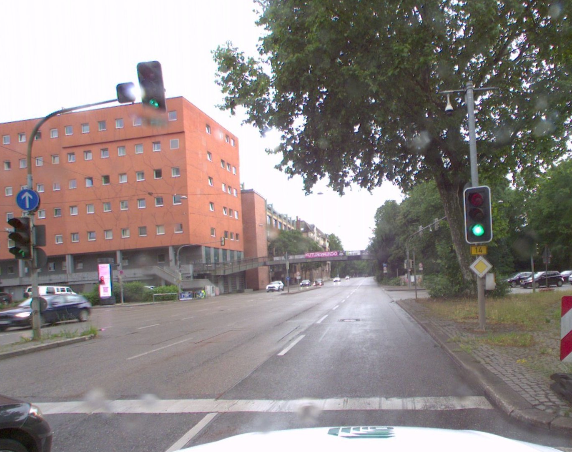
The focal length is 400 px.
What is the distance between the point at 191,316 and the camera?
19.6m

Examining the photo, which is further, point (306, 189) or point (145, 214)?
point (145, 214)

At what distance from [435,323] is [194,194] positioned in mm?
54690

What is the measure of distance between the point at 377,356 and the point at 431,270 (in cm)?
5125

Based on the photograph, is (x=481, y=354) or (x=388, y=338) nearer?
(x=481, y=354)

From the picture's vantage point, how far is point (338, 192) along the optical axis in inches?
1024

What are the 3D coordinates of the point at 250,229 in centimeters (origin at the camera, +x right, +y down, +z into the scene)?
(-620, 93, 8138)

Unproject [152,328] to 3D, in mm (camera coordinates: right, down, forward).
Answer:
(-4478, 3555, 14660)

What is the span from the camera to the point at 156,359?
857 cm

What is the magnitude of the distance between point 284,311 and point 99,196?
174ft

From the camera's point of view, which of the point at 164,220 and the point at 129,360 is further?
the point at 164,220

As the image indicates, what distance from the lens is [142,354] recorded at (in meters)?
9.15

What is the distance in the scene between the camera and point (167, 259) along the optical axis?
64.0 meters

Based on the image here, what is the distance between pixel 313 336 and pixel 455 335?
150 inches

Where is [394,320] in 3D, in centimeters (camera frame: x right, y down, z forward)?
(376, 319, 1325)

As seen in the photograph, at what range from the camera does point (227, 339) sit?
10.8 m

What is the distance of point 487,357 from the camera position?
19.7 feet

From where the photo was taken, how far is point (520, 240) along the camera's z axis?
194ft

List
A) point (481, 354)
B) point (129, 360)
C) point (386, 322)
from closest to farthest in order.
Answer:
1. point (481, 354)
2. point (129, 360)
3. point (386, 322)

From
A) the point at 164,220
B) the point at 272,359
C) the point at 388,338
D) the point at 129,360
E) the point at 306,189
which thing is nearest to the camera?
the point at 272,359

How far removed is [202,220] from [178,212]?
13.0ft

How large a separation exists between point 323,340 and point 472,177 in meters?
5.49

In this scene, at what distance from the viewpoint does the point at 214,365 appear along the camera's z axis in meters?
7.44
